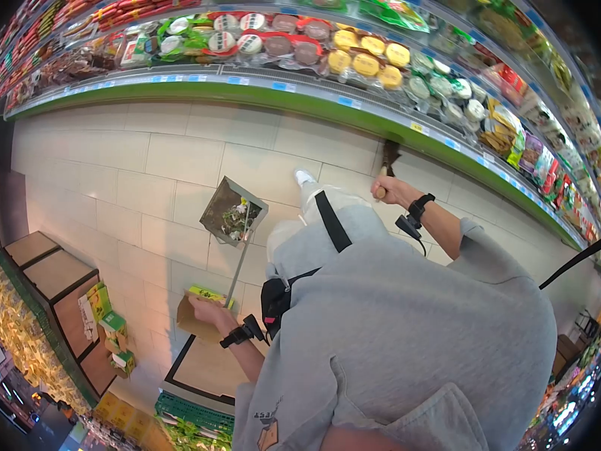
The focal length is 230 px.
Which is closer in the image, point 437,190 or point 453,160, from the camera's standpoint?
point 453,160

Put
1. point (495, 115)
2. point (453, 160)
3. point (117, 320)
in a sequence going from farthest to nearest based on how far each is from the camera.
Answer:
point (117, 320)
point (453, 160)
point (495, 115)

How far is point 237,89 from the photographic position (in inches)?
43.98

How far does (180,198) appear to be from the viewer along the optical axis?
1.434m

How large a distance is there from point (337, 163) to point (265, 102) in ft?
1.806

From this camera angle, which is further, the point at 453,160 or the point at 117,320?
the point at 117,320

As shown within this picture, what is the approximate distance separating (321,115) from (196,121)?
80.6 cm

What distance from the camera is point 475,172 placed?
109.5cm

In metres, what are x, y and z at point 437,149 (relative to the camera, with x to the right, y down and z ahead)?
(0.803, -0.441, 1.132)

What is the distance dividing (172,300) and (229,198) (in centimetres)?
126.6

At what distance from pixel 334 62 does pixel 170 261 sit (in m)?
1.675

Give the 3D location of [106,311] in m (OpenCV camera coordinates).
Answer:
(-2.096, 0.934, 1.730)

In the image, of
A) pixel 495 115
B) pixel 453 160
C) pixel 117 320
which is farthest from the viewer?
pixel 117 320

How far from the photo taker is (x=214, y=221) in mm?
1076

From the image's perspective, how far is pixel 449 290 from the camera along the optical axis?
184 millimetres

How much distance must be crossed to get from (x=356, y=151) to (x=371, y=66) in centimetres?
63.2

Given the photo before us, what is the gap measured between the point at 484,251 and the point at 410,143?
3.854 ft

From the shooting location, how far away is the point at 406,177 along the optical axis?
1339mm

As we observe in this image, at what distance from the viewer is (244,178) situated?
1.392m

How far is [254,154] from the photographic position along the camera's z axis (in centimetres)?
134.3

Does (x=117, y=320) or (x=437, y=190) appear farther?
(x=117, y=320)

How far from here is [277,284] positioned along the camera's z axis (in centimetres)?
49.5

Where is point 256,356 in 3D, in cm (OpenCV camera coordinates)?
(-9.4, 28.9, 44.6)
